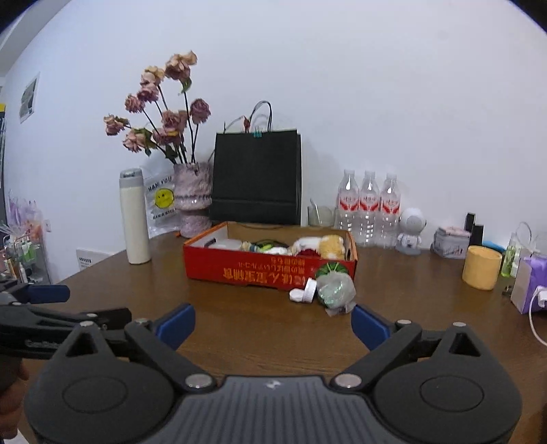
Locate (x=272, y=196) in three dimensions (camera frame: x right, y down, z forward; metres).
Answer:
(-0.008, -0.136, 0.686)

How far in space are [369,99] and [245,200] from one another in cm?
48.5

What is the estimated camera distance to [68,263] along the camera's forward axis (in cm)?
120.8

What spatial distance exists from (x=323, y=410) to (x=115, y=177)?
118.0cm

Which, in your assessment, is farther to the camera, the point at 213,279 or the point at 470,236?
the point at 470,236

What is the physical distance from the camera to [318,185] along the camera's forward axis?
2.483 ft

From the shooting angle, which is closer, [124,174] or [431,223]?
[124,174]

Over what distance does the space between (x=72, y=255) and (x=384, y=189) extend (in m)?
1.632

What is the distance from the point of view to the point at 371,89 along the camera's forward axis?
62.1cm

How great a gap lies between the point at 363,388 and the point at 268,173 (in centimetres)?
66.5

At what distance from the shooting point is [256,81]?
0.691 metres

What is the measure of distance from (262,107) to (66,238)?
135.2cm

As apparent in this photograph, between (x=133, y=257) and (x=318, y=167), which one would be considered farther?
(x=318, y=167)

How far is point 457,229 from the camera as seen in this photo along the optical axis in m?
0.655

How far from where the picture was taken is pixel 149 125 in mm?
797

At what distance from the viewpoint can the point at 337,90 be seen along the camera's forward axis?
0.647 m

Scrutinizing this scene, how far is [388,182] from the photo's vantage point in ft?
2.213

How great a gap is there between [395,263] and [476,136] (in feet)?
1.733

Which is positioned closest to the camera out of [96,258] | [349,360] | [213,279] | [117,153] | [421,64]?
[349,360]

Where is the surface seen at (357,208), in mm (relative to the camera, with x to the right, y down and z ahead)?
(236, -109, 697)

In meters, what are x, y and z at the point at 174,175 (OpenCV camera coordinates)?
(-0.319, -0.225, 0.739)

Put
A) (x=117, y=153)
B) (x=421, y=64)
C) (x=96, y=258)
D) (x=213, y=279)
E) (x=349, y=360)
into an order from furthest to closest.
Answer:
(x=96, y=258)
(x=117, y=153)
(x=421, y=64)
(x=213, y=279)
(x=349, y=360)

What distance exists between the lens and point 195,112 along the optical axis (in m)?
0.600
